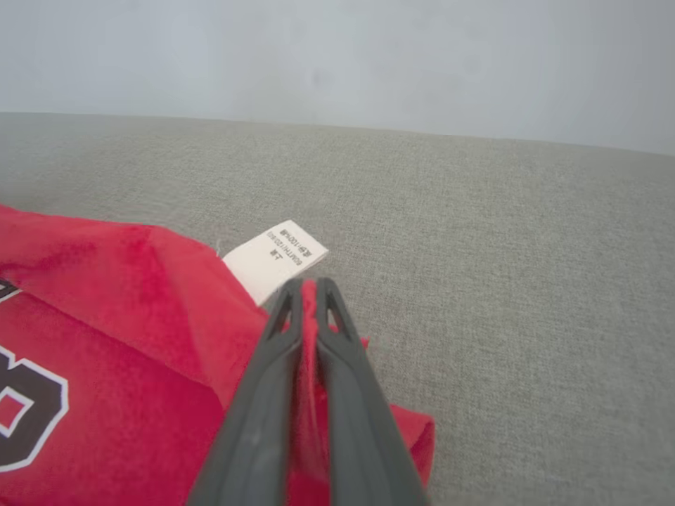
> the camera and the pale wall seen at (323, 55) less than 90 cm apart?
Yep.
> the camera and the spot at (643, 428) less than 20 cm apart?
Yep.
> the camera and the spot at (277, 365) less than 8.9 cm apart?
Yep.
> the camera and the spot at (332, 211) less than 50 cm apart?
Yep.
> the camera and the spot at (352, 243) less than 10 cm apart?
Nope.
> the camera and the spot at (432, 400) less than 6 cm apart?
Nope.
